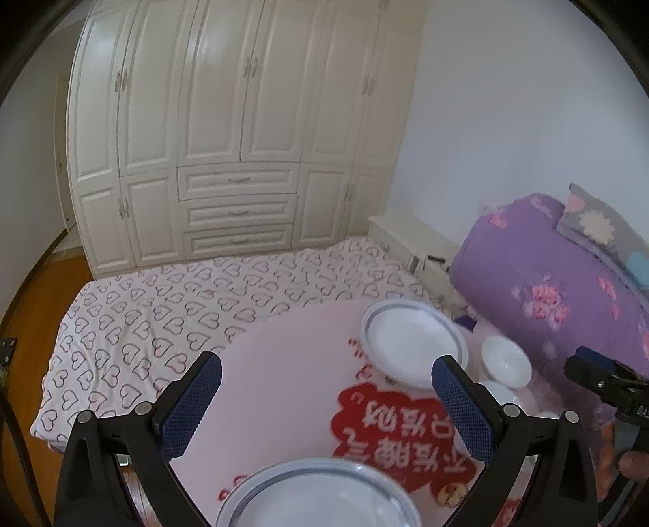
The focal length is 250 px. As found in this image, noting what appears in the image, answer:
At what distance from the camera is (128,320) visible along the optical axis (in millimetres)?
890

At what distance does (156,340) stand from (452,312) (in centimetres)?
133.5

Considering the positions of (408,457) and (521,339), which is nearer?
(408,457)

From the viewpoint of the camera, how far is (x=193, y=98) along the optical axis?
1028 millimetres

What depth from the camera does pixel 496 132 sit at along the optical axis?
1.044 metres

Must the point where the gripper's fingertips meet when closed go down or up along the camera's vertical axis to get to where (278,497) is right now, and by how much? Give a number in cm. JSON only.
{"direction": "down", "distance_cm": 23.6}

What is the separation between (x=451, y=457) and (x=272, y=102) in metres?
1.681

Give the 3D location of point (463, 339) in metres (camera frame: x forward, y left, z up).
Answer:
(0.490, -0.283, -0.124)

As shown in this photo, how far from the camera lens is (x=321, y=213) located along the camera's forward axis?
1.835 meters

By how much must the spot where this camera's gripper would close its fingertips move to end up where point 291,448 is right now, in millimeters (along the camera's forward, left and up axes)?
(175, 51, -198)

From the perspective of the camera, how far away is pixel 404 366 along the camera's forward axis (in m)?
0.455

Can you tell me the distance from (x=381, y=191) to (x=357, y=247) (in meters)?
0.642

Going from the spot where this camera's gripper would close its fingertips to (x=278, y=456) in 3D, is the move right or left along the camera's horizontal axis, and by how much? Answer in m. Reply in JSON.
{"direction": "left", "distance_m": 0.068}

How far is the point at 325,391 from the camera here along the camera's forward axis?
39.3cm

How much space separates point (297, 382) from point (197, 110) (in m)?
1.478

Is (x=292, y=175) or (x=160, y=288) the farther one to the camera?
(x=292, y=175)

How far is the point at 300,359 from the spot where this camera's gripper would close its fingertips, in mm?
329

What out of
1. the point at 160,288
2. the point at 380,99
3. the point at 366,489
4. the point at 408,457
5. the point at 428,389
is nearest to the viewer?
the point at 366,489

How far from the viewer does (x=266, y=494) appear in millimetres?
238

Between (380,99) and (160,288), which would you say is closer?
(160,288)

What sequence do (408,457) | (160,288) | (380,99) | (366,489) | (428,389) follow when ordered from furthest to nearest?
(380,99), (160,288), (428,389), (408,457), (366,489)

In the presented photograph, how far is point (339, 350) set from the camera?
46.6 centimetres

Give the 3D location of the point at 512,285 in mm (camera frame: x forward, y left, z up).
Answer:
(530, -455, -10)

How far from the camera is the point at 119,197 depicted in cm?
114.7

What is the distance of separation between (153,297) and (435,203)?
69.44 inches

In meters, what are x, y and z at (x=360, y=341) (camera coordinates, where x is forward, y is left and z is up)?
(0.471, -0.058, -0.111)

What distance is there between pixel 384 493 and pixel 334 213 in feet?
5.941
